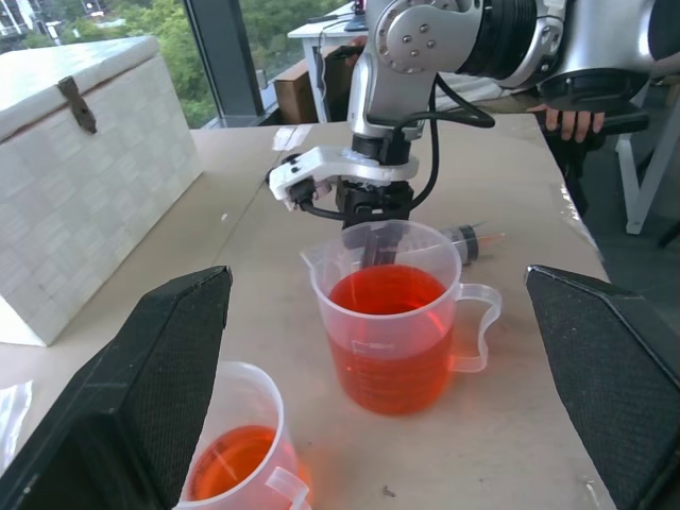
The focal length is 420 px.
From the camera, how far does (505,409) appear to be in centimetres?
27.9

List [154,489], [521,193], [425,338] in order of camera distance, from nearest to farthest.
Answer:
[154,489] < [425,338] < [521,193]

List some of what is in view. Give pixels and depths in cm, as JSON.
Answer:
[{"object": "wide cup", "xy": [395, 320], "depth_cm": 22.1}, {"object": "small cup", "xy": [239, 452], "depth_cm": 24.2}, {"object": "syringe", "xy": [468, 240], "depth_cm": 37.4}]

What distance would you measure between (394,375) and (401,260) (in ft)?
0.272

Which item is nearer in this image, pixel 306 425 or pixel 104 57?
pixel 306 425

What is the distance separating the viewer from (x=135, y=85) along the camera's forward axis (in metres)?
0.465

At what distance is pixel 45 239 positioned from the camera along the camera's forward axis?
370 millimetres

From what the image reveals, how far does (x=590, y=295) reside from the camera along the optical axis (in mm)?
76

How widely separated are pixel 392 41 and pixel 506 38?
0.074m

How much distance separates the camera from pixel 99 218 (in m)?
0.429

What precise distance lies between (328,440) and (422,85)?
249 mm

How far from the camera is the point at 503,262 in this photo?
1.271 feet

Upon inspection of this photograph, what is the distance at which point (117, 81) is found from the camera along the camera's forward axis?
44.0cm

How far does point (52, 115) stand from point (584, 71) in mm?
428

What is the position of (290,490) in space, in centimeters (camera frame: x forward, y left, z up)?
(20.4, 2.4, -11.4)

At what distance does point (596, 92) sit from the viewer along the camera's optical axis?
0.906ft

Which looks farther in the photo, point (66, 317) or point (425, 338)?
point (66, 317)

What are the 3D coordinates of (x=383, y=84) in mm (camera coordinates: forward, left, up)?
(285, -30, 117)
